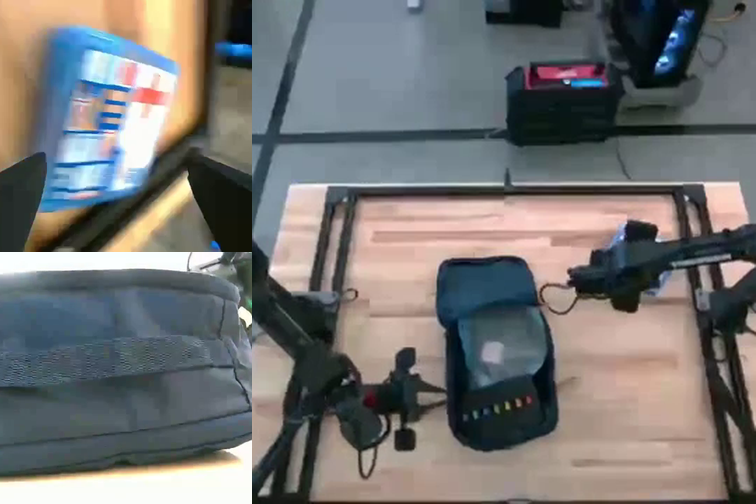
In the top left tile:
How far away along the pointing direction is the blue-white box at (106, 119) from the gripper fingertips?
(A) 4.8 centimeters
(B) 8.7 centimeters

(B)

